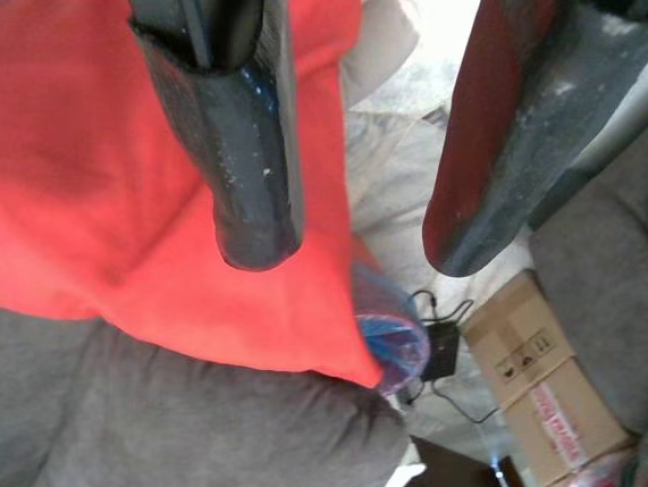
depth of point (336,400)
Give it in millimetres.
337

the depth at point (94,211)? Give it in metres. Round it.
0.25

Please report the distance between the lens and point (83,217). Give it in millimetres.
243

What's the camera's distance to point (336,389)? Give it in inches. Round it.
13

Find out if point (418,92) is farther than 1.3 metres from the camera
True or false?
false

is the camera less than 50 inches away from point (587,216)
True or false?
true

